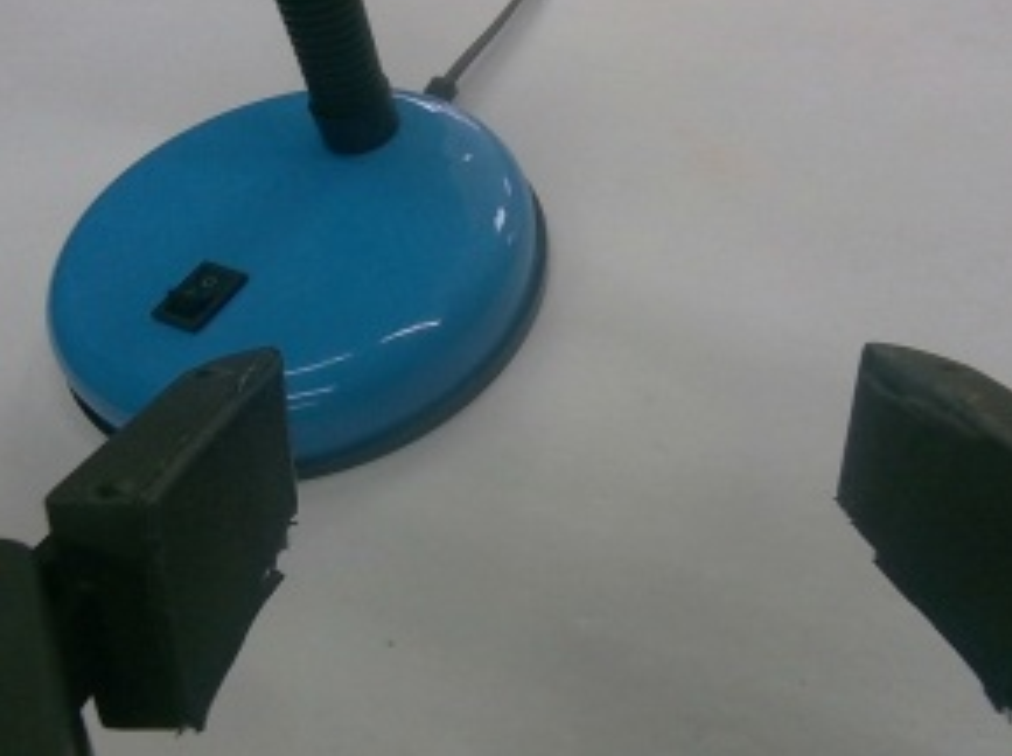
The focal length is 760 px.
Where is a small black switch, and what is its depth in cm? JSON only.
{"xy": [197, 299], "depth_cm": 19.1}
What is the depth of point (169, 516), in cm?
6.9
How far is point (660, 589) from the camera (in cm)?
16.0
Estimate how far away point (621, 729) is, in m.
0.144
